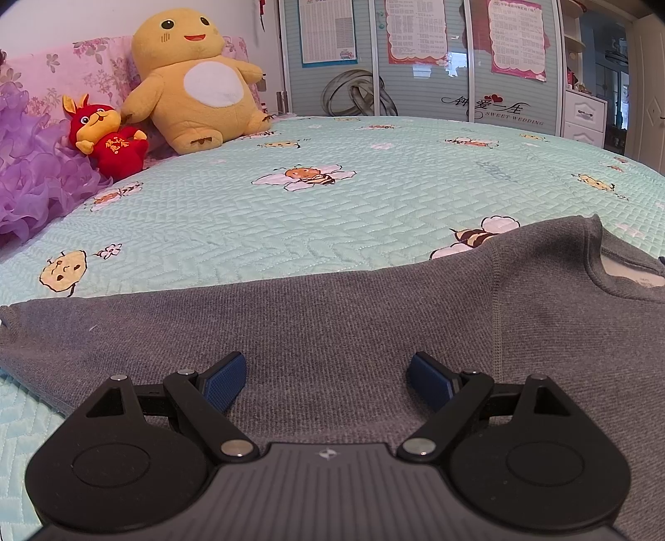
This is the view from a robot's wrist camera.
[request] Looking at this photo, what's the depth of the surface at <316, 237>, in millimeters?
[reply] 262 millimeters
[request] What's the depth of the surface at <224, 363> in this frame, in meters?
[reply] 0.121 meters
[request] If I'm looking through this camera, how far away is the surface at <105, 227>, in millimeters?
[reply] 344 millimeters
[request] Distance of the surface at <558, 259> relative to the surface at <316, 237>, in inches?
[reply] 7.7 inches
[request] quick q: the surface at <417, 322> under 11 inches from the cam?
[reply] yep
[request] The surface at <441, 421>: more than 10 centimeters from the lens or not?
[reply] nope
